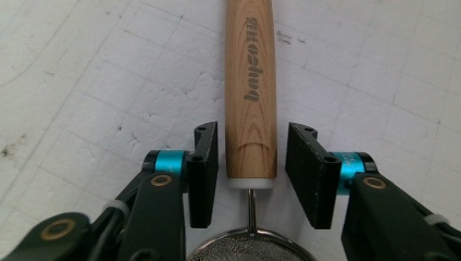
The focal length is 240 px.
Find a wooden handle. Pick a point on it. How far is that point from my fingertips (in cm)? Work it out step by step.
Where the fingertips would meet: at (251, 143), depth ≈ 11.2 cm
Wooden handle: at (250, 51), depth ≈ 10.2 cm
Ahead = object depth − fingertip depth = 10.2 − 11.2 = -1.0 cm
Right of the fingertips ≈ -0.1 cm
Down from the fingertips ≈ -4.1 cm
Straight-line distance = √(ahead² + right² + down²) = √((-1.0)² + (-0.1)² + (-4.1)²) = 4.2 cm
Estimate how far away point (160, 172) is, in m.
0.071
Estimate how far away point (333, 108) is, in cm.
11.8
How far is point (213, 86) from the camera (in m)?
0.119
